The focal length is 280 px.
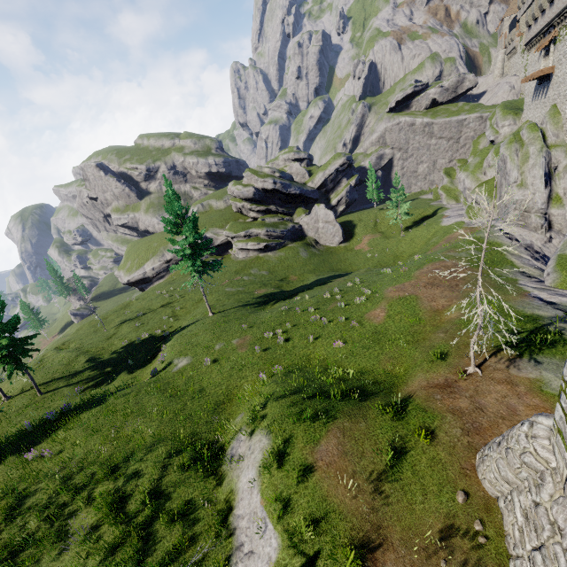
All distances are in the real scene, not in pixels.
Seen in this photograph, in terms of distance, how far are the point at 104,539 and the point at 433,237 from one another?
46555mm

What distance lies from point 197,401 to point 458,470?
584 inches

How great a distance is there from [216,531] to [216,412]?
22.7 ft

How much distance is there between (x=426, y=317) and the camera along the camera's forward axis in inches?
780

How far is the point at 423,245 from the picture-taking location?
43.8 m

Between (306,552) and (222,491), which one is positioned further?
(222,491)

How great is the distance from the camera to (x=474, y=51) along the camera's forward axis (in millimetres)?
79125

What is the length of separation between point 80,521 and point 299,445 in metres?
10.9

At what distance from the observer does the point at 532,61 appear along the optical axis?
125ft

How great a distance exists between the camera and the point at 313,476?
10.3 metres

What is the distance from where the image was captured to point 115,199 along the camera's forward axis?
7381 cm

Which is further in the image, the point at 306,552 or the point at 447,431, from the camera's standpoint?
the point at 447,431

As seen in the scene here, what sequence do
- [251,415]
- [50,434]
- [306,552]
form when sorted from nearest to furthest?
[306,552] < [251,415] < [50,434]

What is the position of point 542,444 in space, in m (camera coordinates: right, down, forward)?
(6.24, 3.88, 6.83)

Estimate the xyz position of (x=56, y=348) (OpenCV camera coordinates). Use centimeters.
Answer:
(-2988, 856, 3728)

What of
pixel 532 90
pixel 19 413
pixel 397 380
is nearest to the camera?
pixel 397 380

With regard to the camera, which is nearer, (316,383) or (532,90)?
(316,383)

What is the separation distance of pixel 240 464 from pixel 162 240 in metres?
56.4

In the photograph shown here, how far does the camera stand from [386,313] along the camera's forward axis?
70.4ft

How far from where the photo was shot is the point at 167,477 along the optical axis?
13.6m

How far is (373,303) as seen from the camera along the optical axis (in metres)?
23.6

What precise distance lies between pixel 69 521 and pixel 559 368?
21.8 m

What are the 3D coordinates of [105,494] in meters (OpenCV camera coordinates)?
(-8.16, 9.71, 13.03)
